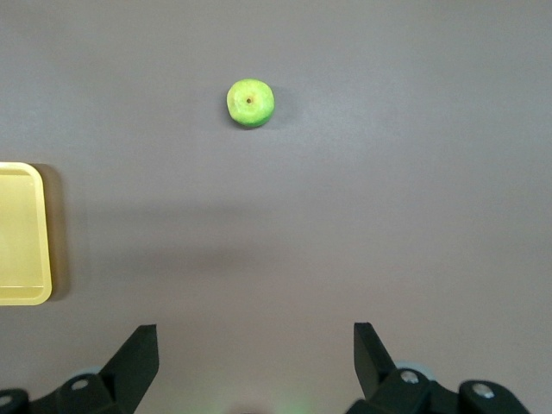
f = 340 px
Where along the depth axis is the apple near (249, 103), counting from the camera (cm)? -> 54.4
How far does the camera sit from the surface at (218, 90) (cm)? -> 59.9
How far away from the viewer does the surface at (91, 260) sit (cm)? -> 63.6
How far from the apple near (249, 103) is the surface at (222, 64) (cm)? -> 11.1
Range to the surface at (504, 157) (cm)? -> 63.5
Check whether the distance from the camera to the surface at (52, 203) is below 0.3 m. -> no
